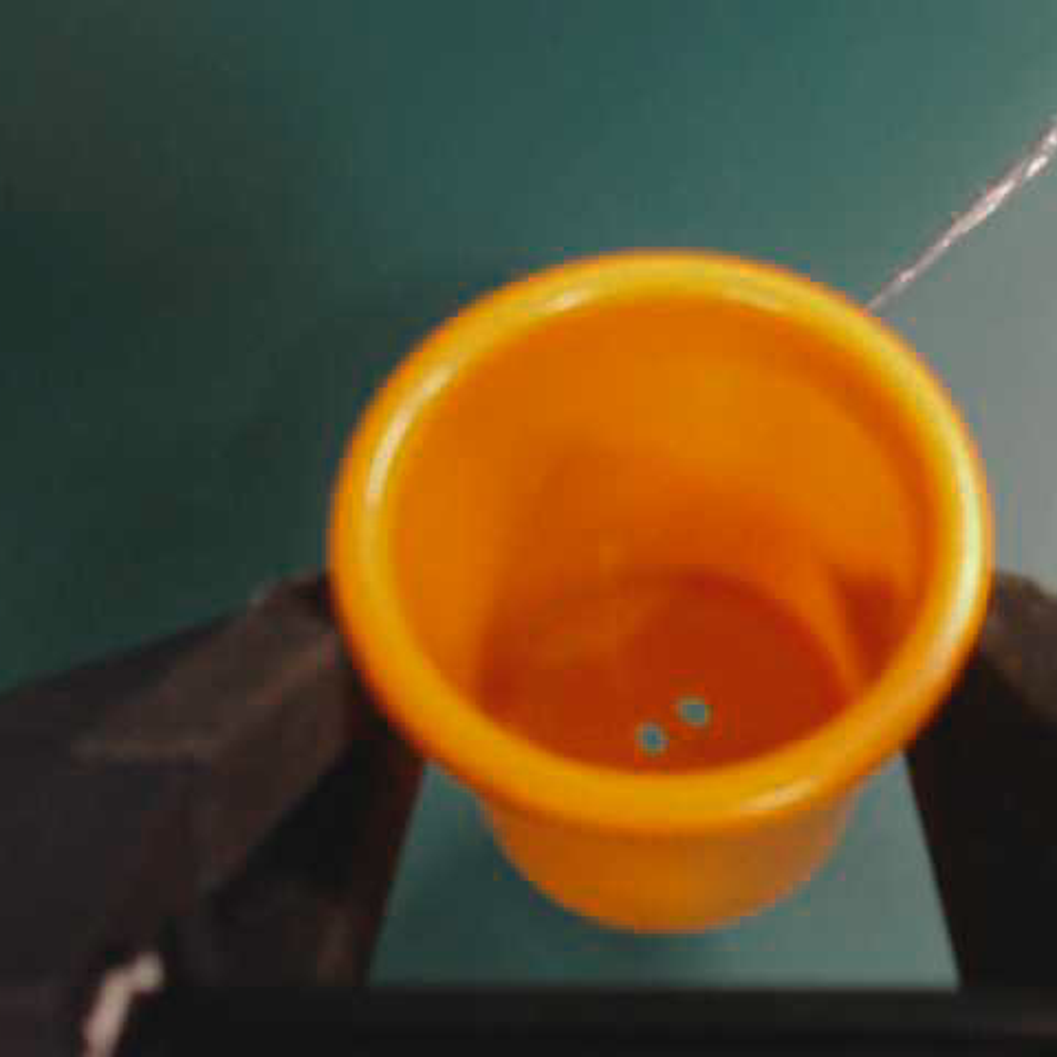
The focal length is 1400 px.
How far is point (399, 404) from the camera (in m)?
0.12
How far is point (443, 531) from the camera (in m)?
0.13
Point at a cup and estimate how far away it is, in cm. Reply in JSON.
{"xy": [661, 529], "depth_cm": 15.5}
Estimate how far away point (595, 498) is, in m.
0.15
